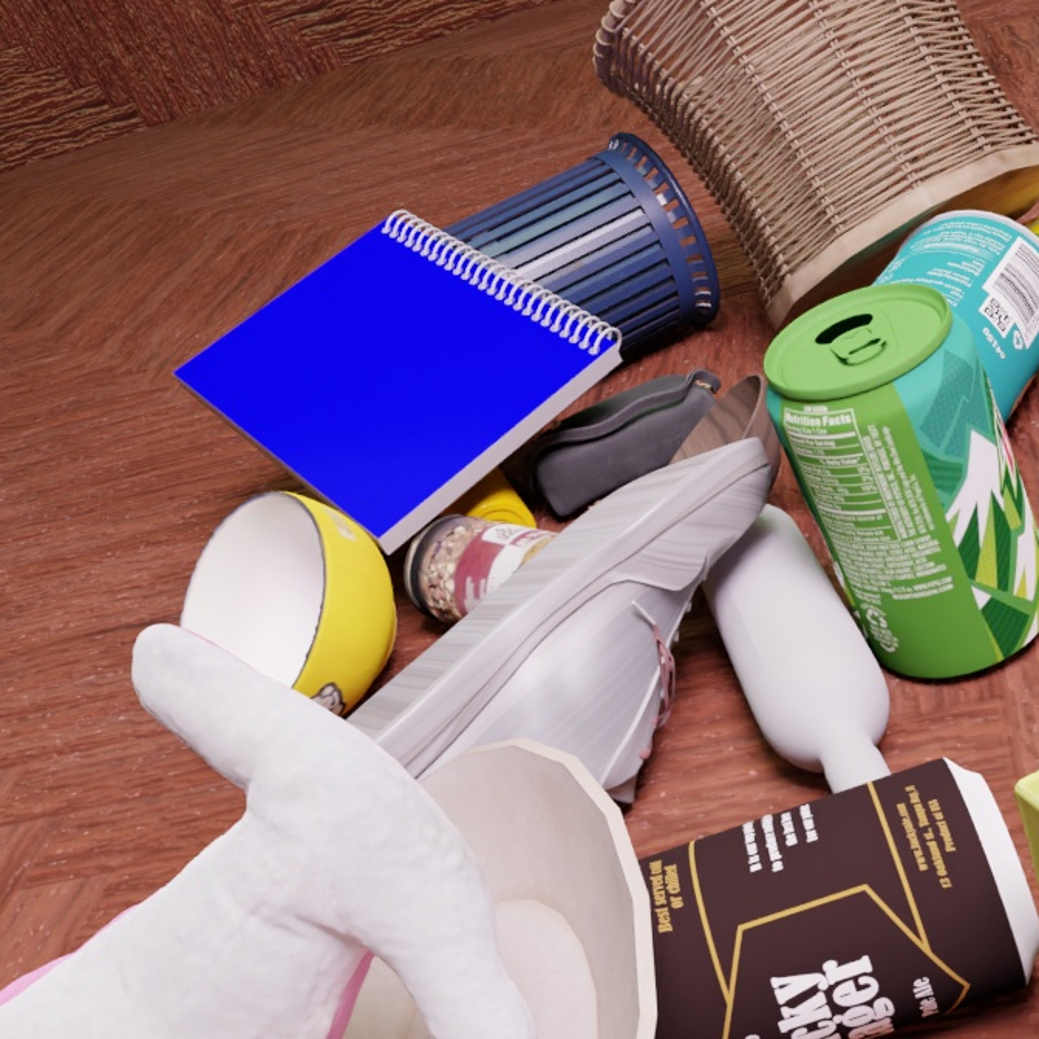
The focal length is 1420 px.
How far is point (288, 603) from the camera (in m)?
0.654
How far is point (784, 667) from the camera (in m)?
0.541
